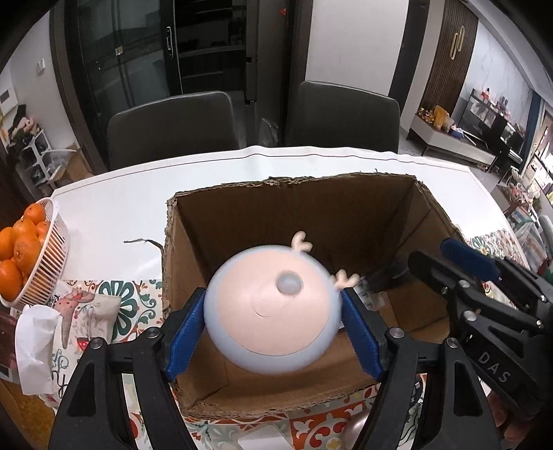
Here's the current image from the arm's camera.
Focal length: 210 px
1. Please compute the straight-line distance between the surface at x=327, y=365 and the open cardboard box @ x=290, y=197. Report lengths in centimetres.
18.4 centimetres
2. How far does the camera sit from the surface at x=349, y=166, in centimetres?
42.0 centimetres
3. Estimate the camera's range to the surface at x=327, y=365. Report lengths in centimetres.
20.1 centimetres
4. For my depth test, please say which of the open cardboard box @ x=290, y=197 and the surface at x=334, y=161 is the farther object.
the surface at x=334, y=161
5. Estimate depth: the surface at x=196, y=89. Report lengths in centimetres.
230.1 centimetres
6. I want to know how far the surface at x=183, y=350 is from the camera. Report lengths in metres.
0.071 metres
